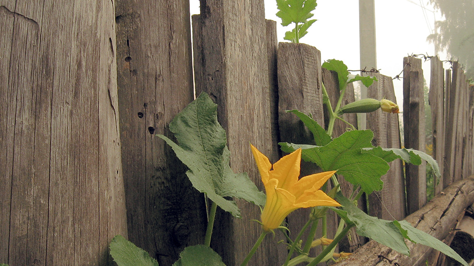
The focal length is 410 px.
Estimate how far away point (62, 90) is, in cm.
64.3
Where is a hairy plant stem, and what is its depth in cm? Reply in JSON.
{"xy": [206, 243], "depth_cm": 77.3}
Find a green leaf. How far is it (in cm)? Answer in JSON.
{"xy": [209, 155], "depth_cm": 79.0}
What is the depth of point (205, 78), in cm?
90.0
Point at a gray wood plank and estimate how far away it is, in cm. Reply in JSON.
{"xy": [414, 130], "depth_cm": 163.1}
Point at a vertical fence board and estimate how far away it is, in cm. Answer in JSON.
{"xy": [303, 101], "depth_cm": 107.4}
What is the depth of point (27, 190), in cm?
61.3
